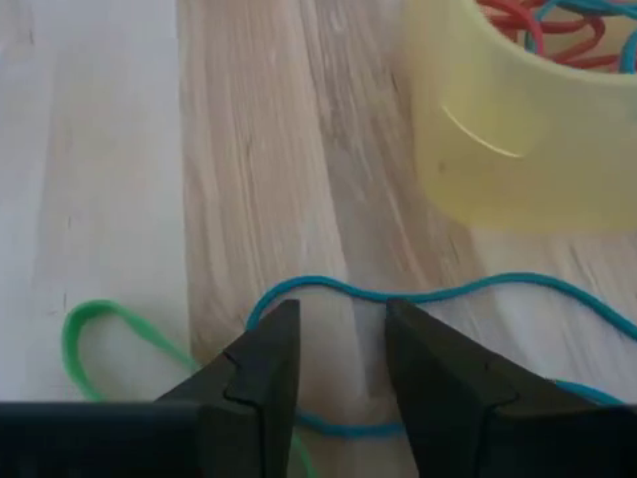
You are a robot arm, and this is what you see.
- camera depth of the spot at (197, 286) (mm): 111
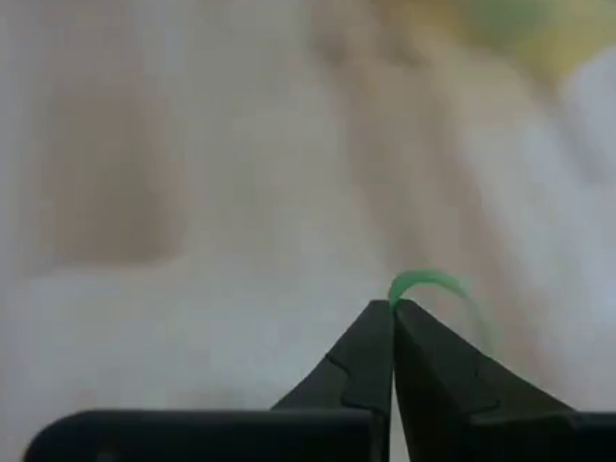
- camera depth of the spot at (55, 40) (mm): 191
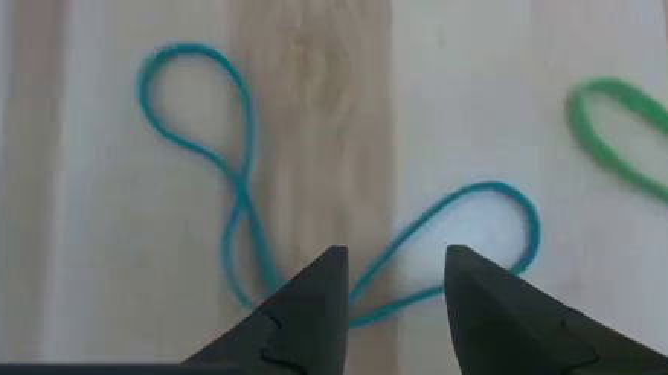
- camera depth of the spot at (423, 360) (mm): 130
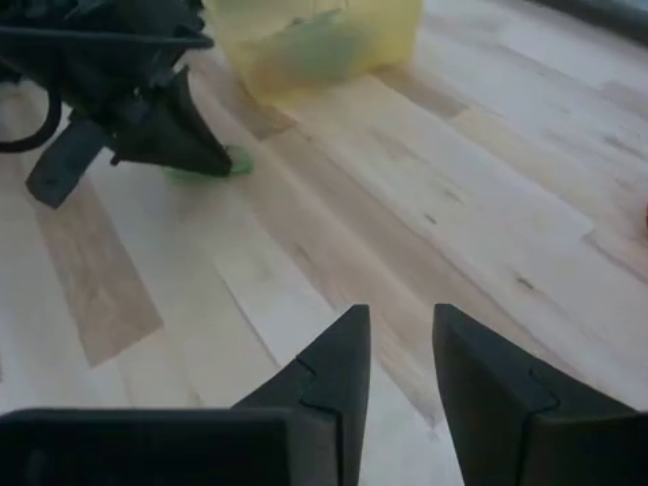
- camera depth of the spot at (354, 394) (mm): 71
